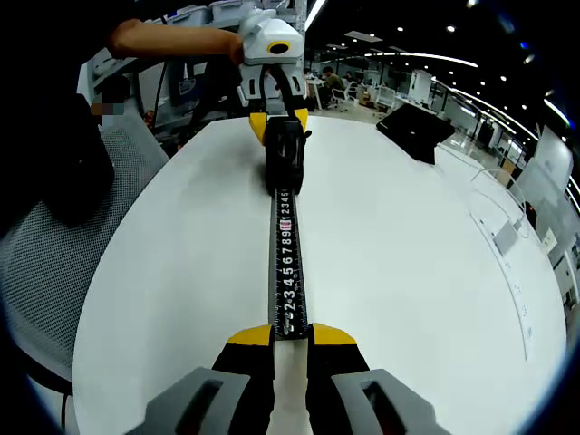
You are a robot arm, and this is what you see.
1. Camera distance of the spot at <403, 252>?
Estimated at 18.2 centimeters.
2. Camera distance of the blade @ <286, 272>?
Estimated at 14.8 centimeters.
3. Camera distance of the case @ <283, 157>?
Estimated at 20.0 centimeters.
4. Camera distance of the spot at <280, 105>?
Estimated at 91.1 centimeters.
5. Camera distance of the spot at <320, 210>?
Estimated at 21.8 centimeters.
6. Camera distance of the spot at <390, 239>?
Estimated at 19.4 centimeters.
